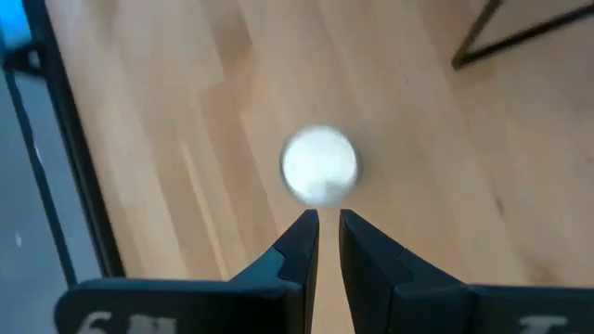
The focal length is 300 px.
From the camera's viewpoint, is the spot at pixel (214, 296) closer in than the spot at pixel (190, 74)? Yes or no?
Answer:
yes
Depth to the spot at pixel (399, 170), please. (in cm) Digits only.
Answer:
33.0
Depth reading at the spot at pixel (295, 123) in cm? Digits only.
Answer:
35.9
